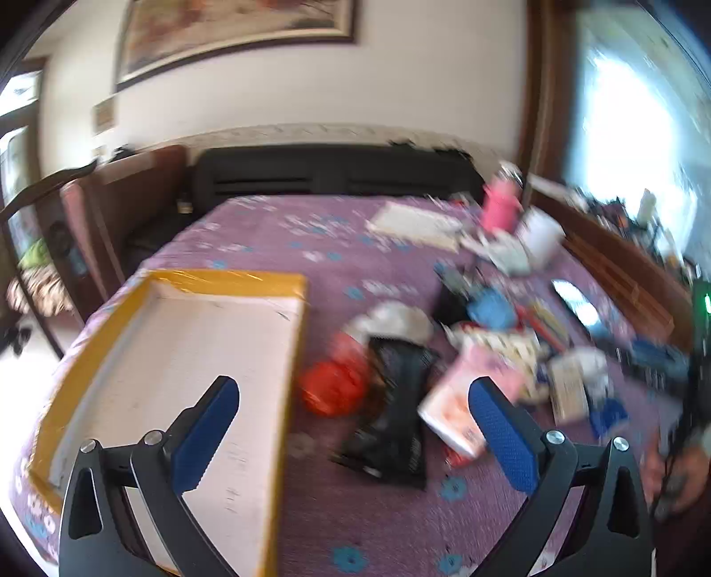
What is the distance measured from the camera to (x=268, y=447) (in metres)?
0.18

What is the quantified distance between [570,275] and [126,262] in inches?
67.10

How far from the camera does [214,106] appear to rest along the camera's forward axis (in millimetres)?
1300

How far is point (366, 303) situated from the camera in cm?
34.6

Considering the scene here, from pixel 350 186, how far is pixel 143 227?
3.883 ft

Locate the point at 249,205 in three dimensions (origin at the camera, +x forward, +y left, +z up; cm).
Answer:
(65.2, 27.5, 24.5)

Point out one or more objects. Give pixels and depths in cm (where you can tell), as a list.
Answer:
- red plastic bag (331, 389): 20.5 cm
- yellow-edged white box (177, 368): 22.8 cm
- pink tissue pack (453, 408)
- black pack (395, 408): 18.5 cm

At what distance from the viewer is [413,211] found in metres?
0.65

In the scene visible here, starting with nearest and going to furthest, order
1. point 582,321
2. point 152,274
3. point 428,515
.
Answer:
point 428,515 → point 152,274 → point 582,321

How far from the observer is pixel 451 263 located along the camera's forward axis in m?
0.46

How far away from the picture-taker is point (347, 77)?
1.28 metres

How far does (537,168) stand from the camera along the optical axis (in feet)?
3.85

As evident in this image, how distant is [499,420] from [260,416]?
0.616 ft

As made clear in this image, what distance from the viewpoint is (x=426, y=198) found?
1.48 meters

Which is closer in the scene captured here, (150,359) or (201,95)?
(150,359)

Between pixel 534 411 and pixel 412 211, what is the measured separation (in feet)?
1.82

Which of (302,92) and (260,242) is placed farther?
(302,92)

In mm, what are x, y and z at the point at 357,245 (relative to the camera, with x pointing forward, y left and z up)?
(485, -5, 96)
